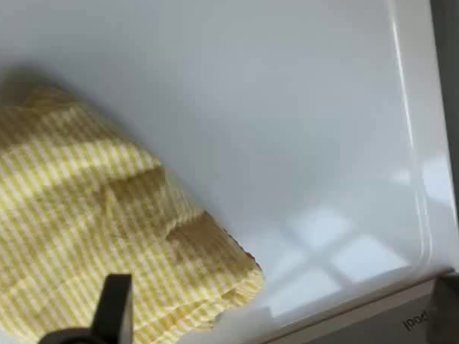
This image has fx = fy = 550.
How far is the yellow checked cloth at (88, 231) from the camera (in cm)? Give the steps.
Actual size ≈ 17.4 cm
Edges: (10, 333), (148, 154)
Size in pixels = √((148 − 10)² + (333 − 154)²) = 226 px
Distance from the camera = focal length × actual size / size in pixels = 550 × 17.4 / 226 = 42.3 cm
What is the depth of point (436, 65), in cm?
50.2
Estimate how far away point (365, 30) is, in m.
0.47
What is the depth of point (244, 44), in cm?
45.2
